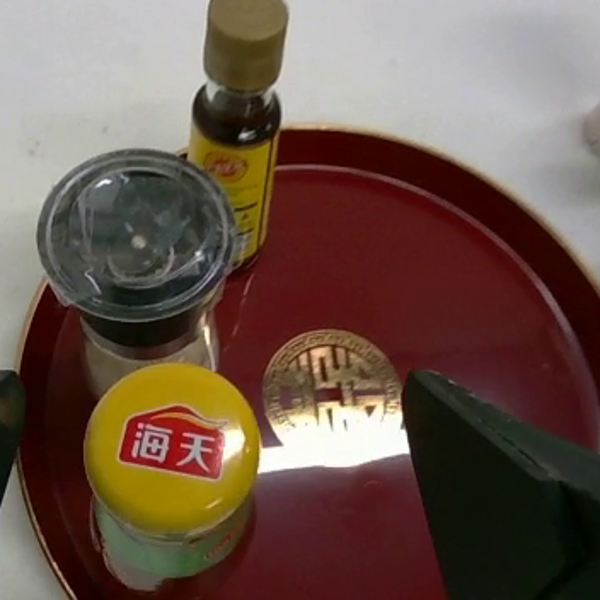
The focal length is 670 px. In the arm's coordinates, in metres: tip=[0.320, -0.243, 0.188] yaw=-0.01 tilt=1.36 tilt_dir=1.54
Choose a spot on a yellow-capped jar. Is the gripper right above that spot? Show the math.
Yellow-capped jar: pixel (171, 449)
Going straight down, the gripper lands at: (210, 386)
Offset right in the picture ≈ -0.009 m
Offset up in the picture ≈ -0.019 m
Picture right, in the arm's axes = (cos(yaw), sin(yaw)) = (cos(-0.01), sin(-0.01)) = (1.000, -0.010)
Picture up, in the arm's axes = (-sin(yaw), cos(yaw)) = (0.010, 1.000)
Move = offset right × picture right + offset up × picture up = -0.009 × (1.000, -0.010) + (-0.019) × (0.010, 1.000) = (-0.009, -0.019) m
New position = tip + move = (0.320, -0.243) + (-0.009, -0.019) = (0.311, -0.262) m
Length of the move = √((-0.009)² + (-0.019)²) = 0.021 m
Lined up (within 0.02 m)? 0.021 ≥ 0.02, so no
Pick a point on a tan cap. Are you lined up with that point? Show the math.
Tan cap: pixel (246, 38)
Going straight down, the gripper lands at: (210, 386)
Offset right in the picture ≈ 0.011 m
Offset up in the picture ≈ 0.130 m
Picture right, in the arm's axes = (cos(yaw), sin(yaw)) = (cos(-0.01), sin(-0.01)) = (1.000, -0.010)
Picture up, in the arm's axes = (-sin(yaw), cos(yaw)) = (0.010, 1.000)
Move = offset right × picture right + offset up × picture up = 0.011 × (1.000, -0.010) + 0.130 × (0.010, 1.000) = (0.012, 0.130) m
New position = tip + move = (0.320, -0.243) + (0.012, 0.130) = (0.332, -0.113) m
Length of the move = √(0.012² + 0.130²) = 0.131 m
Lined up (within 0.02 m)? 0.131 ≥ 0.02, so no
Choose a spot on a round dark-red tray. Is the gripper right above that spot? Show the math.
Round dark-red tray: pixel (466, 321)
Going straight down, the gripper lands at: (210, 386)
Offset right in the picture ≈ 0.150 m
Offset up in the picture ≈ 0.107 m
Picture right, in the arm's axes = (cos(yaw), sin(yaw)) = (cos(-0.01), sin(-0.01)) = (1.000, -0.010)
Picture up, in the arm's axes = (-sin(yaw), cos(yaw)) = (0.010, 1.000)
Move = offset right × picture right + offset up × picture up = 0.150 × (1.000, -0.010) + 0.107 × (0.010, 1.000) = (0.151, 0.105) m
New position = tip + move = (0.320, -0.243) + (0.151, 0.105) = (0.471, -0.138) m
Length of the move = √(0.151² + 0.105²) = 0.184 m
Lined up (within 0.02 m)? 0.184 ≥ 0.02, so no
